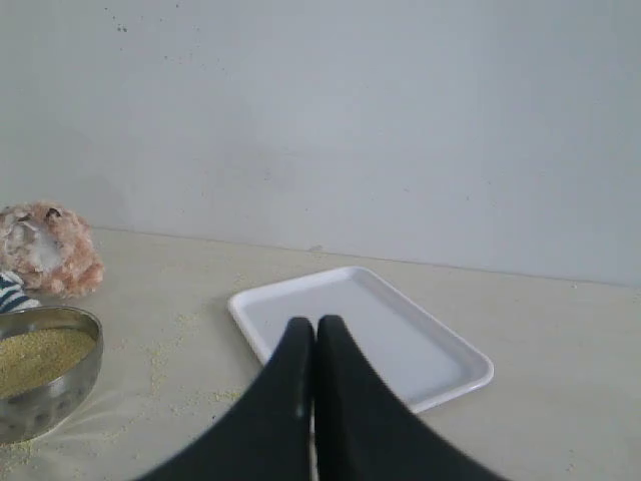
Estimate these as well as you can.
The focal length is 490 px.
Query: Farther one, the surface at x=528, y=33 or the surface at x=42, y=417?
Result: surface at x=528, y=33
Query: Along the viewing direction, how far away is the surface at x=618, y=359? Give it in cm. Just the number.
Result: 49.2
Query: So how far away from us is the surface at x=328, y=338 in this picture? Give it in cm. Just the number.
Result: 10.2
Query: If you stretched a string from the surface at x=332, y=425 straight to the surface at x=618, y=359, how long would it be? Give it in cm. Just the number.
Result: 51.8
